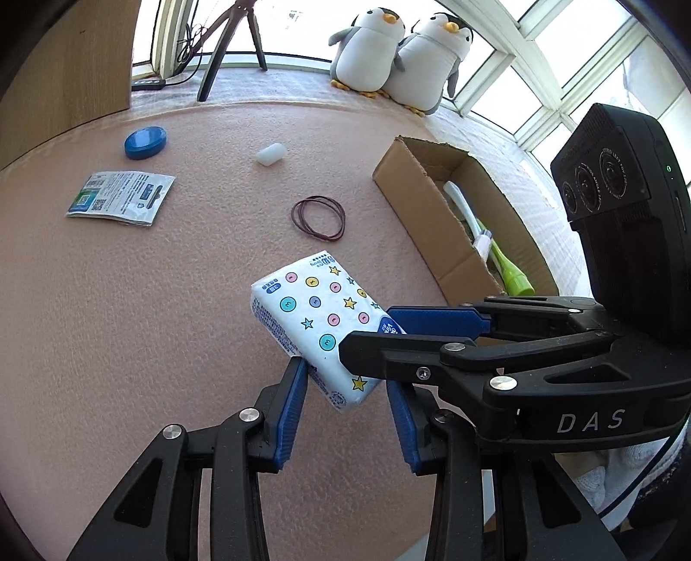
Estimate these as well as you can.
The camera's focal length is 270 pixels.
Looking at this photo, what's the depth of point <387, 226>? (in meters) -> About 0.273 m
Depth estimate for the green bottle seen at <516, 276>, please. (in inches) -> About 9.6 in
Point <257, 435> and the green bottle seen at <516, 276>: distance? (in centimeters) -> About 27.9 cm
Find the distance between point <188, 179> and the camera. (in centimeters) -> About 20.0 cm
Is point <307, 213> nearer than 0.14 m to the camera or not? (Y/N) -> N
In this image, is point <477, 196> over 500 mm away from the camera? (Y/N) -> N
